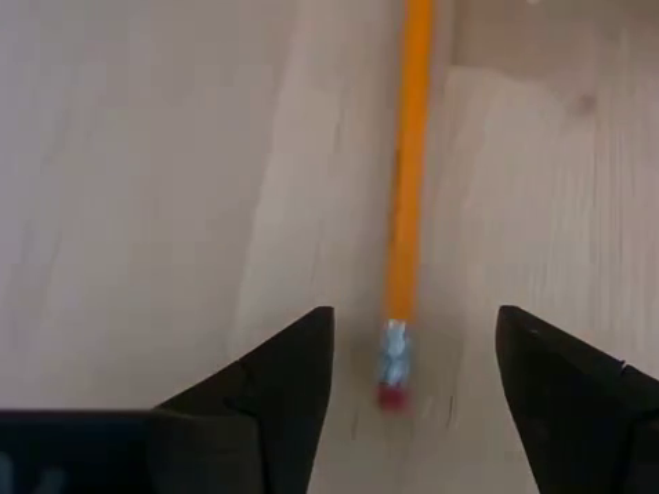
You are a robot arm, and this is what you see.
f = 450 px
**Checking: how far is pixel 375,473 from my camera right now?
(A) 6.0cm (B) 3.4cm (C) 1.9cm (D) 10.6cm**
D

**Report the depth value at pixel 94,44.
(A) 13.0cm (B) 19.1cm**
A

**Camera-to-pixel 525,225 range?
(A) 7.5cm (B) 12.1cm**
B

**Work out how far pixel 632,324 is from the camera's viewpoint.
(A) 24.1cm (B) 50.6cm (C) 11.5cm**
C

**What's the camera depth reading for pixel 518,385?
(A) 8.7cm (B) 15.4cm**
A

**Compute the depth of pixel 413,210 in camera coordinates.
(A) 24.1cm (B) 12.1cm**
B

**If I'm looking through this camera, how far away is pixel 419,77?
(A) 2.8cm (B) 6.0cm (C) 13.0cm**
C

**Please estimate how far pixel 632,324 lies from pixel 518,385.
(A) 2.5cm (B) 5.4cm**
B

